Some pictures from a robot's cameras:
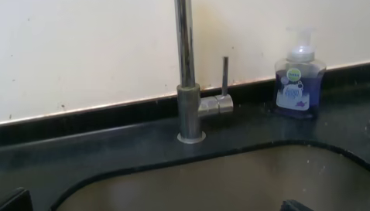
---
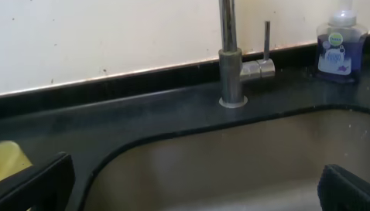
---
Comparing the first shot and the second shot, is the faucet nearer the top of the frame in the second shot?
yes
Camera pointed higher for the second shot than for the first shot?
no
